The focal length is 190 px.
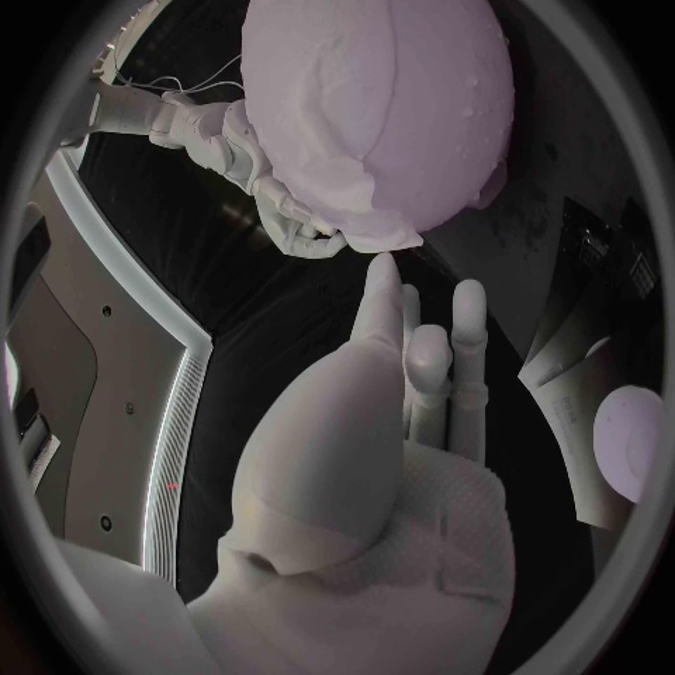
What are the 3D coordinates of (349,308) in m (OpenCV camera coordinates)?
(0.032, -0.097, 0.740)

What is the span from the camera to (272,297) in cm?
114.1

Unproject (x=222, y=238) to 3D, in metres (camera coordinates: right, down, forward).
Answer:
(-0.738, -0.508, 1.000)

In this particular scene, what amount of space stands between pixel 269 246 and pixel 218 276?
0.415 metres

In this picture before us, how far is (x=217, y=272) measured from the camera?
1.134m

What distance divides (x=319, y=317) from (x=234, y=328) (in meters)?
0.842

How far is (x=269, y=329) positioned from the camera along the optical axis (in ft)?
3.262

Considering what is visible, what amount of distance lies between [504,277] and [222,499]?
106.6 centimetres

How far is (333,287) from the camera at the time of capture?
0.851m

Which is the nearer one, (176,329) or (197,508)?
(197,508)

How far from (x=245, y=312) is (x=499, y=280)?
4.520ft

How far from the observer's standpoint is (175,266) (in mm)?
1010

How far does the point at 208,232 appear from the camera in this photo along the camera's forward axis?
951mm

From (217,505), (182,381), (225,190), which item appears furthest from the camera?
(182,381)

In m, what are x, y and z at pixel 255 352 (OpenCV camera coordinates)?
(-0.465, 0.054, 0.977)

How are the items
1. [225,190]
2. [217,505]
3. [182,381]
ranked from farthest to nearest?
[182,381] → [225,190] → [217,505]

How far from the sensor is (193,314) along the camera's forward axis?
4.265ft

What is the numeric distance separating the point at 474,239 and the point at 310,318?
721mm

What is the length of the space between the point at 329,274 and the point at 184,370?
117.9 centimetres

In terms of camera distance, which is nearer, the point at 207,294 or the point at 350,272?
the point at 350,272

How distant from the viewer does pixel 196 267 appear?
1.069 metres

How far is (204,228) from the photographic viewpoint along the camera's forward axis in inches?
36.45

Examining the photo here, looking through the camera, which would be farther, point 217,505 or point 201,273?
point 201,273
